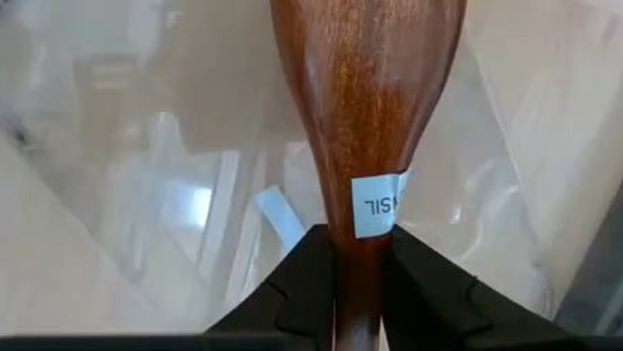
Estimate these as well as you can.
Prompt: Along the viewing direction, how far away is the brown wooden spoon at pixel 369,66 (cm)?
Response: Close to 8.0 centimeters.

Prompt: distance from the brown wooden spoon at pixel 369,66 to the point at 421,249 (cm)?
Response: Close to 3.7 centimeters.

Prompt: Order the point at 421,249 and the point at 489,182 by distance to the camera: which is closest?
Response: Looks like the point at 421,249.

Prompt: Determine whether the point at 428,174 or the point at 4,147 is closer to the camera.
Response: Closer: the point at 4,147

Prompt: how far away is the point at 524,76 from the camera in this shot
Report lengths in cm.
Response: Close to 16.7 centimeters.

Prompt: Depth to the point at 436,172, please. Report lengths in cm.
Response: Looks like 17.3 centimeters.

Prompt: I need the actual distance from the point at 436,172 to the point at 386,46, not the on-screen one. Report lengths in cm.
Response: Around 10.1 centimeters, point to point.

